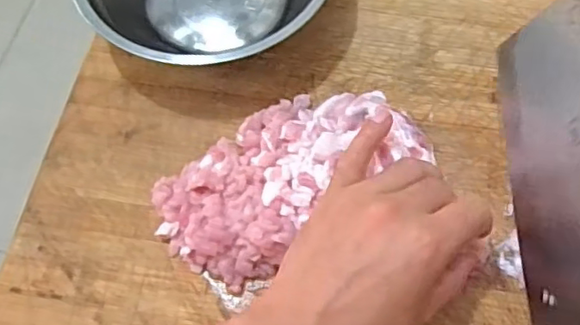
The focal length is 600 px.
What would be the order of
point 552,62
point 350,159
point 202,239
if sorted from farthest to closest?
point 202,239, point 350,159, point 552,62

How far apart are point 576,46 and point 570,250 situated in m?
0.104

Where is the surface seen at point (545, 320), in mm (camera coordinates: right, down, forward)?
(137, 85, 315)

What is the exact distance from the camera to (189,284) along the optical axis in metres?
0.386

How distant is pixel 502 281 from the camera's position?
1.216ft

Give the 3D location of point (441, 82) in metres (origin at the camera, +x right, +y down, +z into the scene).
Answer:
(0.113, -0.060, 0.431)

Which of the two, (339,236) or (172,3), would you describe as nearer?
(339,236)

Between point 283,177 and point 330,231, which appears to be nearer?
point 330,231

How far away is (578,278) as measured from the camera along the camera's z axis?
292mm

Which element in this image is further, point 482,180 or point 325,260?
point 482,180

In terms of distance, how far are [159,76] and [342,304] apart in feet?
0.767

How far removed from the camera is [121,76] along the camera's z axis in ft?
1.487

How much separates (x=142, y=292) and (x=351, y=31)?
0.773ft

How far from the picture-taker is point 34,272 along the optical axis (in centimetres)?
39.7

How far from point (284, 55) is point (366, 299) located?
0.695 ft

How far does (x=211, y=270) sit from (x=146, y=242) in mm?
48

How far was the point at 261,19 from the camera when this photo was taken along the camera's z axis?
0.464m

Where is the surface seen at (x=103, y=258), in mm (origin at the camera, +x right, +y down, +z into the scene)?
(-117, 60, 399)

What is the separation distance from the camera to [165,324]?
0.381 metres

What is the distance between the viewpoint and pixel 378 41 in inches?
17.52

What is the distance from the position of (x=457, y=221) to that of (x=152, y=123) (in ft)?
0.751

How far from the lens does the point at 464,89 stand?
0.428m

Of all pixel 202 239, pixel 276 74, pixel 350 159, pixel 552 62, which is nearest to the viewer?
pixel 552 62
